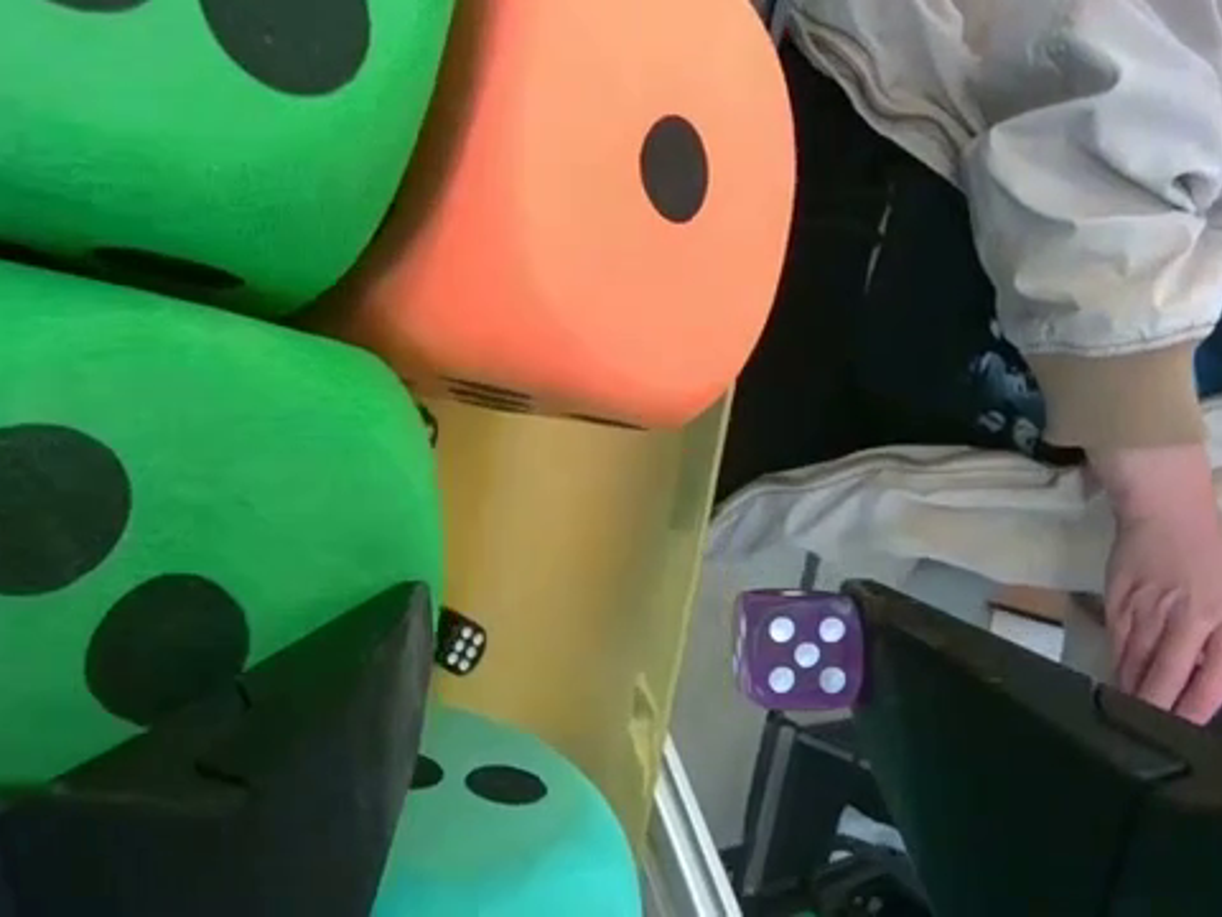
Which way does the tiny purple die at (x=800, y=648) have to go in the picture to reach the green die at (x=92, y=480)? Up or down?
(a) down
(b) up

(b)

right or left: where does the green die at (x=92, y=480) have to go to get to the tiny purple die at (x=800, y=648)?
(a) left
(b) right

(b)

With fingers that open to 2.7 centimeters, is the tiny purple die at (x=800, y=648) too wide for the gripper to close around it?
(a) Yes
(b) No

(b)

